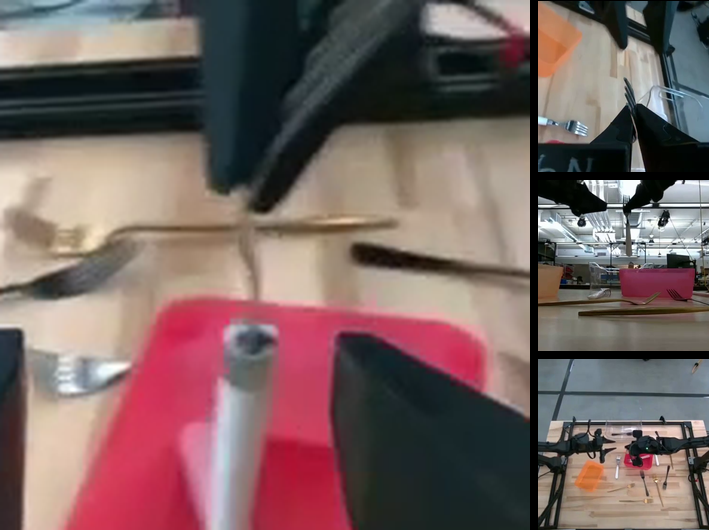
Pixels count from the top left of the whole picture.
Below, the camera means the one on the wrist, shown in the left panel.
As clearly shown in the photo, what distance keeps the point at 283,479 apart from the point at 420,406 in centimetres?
33.8

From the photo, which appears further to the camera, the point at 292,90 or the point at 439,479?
the point at 292,90

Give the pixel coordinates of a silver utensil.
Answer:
(233,503)

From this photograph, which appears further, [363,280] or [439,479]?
[363,280]

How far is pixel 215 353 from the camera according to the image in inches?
16.53

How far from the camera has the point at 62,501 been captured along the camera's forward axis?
1.347 feet

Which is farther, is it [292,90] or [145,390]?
[145,390]

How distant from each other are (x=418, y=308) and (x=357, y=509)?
0.407 m

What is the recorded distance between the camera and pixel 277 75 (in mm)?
150

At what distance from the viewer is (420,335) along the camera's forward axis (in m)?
0.394

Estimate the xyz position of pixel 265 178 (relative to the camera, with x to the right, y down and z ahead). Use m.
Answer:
(-0.001, -0.013, 0.150)

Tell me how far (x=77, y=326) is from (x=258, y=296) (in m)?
0.092

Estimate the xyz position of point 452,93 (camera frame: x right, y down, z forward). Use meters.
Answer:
(0.112, -0.107, 0.638)

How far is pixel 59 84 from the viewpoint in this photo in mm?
683

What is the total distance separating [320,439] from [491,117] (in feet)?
0.959

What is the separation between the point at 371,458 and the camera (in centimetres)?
9.6

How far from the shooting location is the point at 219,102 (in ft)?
0.505

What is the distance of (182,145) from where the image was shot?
632 millimetres
